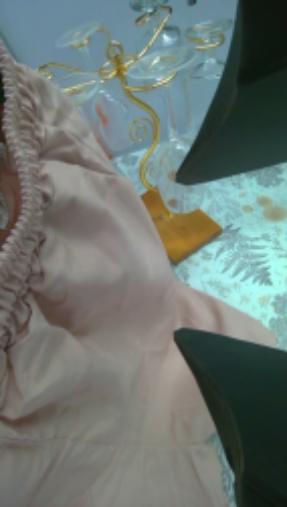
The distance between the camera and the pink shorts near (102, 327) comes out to 218 millimetres.
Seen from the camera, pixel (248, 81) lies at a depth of 61 millimetres.
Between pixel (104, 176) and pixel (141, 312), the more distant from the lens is pixel (141, 312).
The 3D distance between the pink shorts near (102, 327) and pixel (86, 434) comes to 76 millimetres.
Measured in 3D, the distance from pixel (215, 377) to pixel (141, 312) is 198 millimetres.
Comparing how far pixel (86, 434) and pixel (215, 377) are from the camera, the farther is pixel (86, 434).
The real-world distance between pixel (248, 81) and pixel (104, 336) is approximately 205 millimetres.
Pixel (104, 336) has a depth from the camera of 221 millimetres.
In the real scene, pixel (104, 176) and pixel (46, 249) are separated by 94 millimetres, point to point.
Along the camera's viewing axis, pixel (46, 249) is 144 millimetres out.
